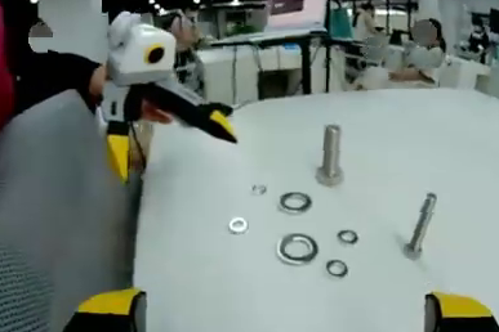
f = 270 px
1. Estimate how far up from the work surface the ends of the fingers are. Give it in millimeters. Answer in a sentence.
The tool tip's height over the work surface is 68 millimetres.
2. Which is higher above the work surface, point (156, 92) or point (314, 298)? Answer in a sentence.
Of point (156, 92) and point (314, 298), point (156, 92) is higher.
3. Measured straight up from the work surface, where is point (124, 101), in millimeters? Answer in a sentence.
Measured up from the work surface, point (124, 101) is at 117 millimetres.
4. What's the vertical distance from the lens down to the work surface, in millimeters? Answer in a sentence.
The lens's height over the work surface is 187 millimetres.
